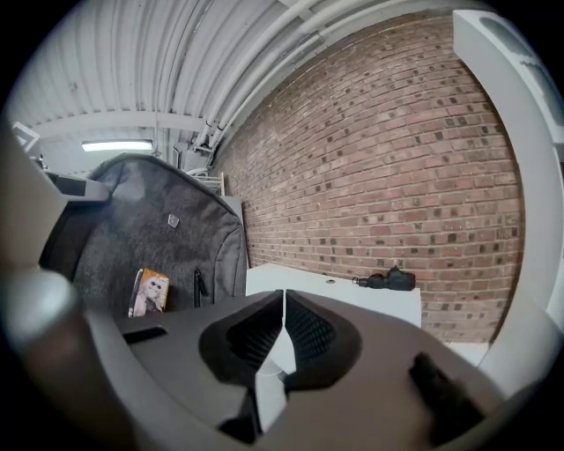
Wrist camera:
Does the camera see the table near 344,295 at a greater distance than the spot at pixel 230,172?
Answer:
no
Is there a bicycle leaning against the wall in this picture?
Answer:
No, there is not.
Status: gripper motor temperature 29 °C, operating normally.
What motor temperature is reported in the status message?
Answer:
29 °C
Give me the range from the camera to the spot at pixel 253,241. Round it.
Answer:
approximately 60 inches
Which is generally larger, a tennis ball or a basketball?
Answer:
A basketball is generally larger than a tennis ball.
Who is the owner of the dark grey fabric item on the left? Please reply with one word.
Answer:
Unknown
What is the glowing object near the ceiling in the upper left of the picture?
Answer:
It is a long ceiling light.
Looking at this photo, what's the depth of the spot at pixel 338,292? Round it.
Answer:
approximately 24 inches
